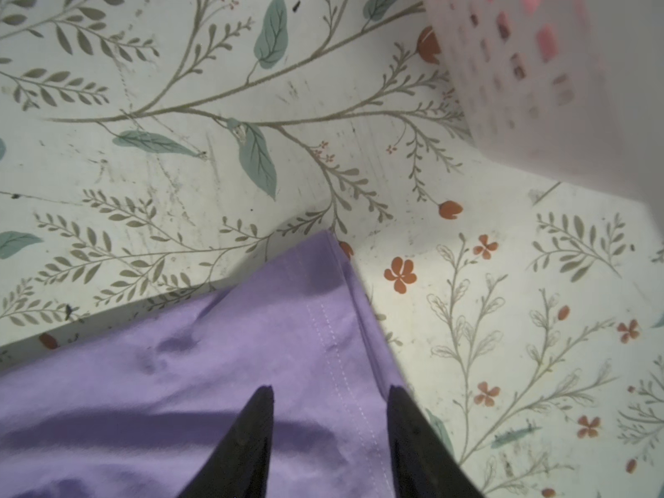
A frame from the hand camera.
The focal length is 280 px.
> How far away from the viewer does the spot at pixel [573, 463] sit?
6 in
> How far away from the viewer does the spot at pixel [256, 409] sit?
3 in
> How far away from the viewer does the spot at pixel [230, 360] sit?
6 in
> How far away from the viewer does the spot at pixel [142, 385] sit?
6 in
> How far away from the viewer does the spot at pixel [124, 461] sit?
6 in
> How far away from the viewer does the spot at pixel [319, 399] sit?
6 in
